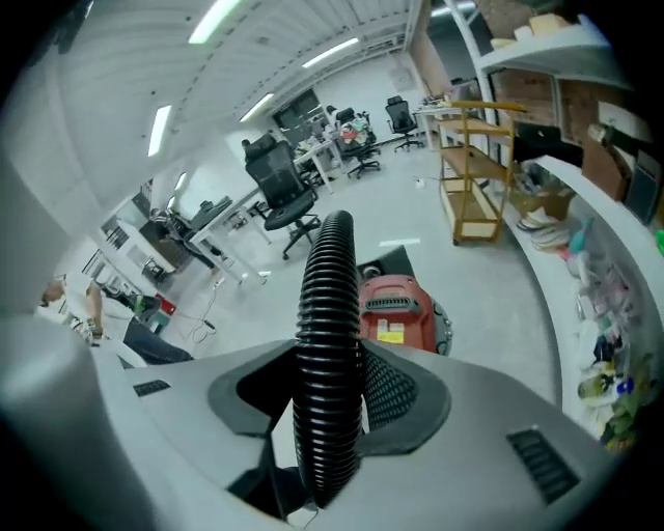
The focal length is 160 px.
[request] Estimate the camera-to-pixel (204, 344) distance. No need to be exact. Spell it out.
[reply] one hundred twenty-nine centimetres
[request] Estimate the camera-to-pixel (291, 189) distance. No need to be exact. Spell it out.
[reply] one hundred fifty-four centimetres
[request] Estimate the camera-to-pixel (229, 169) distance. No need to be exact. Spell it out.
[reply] three hundred sixty-nine centimetres
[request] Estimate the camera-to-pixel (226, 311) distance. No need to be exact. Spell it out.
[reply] one hundred fifty-three centimetres
